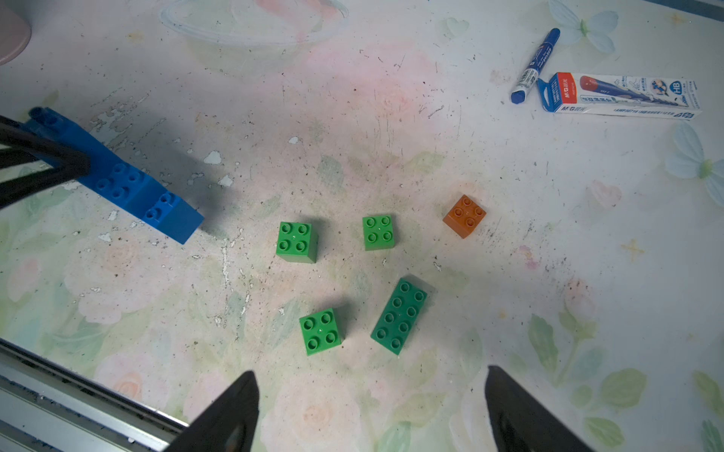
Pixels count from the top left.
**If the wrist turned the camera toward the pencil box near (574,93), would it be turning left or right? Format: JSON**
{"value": "right"}

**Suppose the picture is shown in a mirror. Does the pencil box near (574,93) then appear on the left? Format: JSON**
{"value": "yes"}

